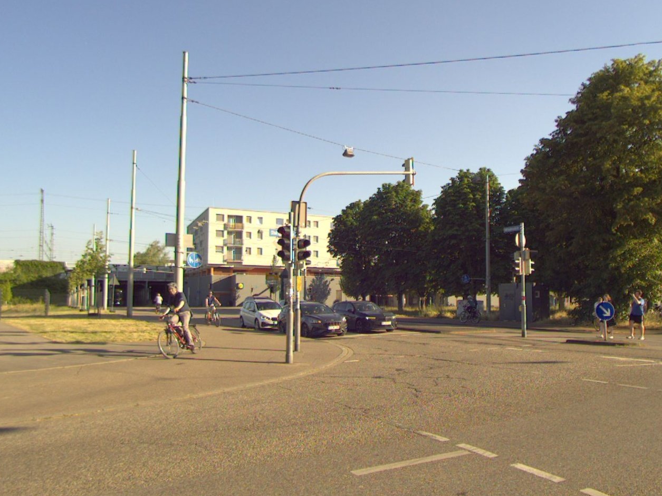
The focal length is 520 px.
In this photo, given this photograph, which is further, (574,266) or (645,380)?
(574,266)

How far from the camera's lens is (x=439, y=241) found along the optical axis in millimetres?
50225

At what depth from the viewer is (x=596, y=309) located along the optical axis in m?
16.3

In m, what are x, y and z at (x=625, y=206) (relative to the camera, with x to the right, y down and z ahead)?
(16.03, -2.18, 27.68)

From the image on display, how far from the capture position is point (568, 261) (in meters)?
33.6

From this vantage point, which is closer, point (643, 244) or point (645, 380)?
point (645, 380)

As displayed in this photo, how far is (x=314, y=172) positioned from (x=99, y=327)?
11166mm

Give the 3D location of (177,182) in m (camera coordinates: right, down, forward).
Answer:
(-5.86, -2.39, 20.28)

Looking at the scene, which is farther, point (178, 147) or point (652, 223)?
point (652, 223)

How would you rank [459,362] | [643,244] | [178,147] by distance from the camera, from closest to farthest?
[459,362], [178,147], [643,244]

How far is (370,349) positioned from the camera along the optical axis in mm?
14874

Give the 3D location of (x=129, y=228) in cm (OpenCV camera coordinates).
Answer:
(-1273, -117, 3356)

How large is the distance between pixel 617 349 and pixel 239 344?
10520 millimetres

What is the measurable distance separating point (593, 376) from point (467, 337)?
8911mm

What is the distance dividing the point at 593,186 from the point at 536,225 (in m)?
4.49

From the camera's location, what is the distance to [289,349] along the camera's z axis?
47.1 ft

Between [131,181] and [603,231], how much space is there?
29.2 m

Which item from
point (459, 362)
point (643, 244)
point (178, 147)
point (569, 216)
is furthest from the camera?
point (569, 216)

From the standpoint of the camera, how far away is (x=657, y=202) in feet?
94.8

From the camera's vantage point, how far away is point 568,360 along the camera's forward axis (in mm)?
11156

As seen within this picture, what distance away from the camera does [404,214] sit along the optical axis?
53.8 meters

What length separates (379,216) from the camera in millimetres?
53310

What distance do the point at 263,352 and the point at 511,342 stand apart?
7.64m
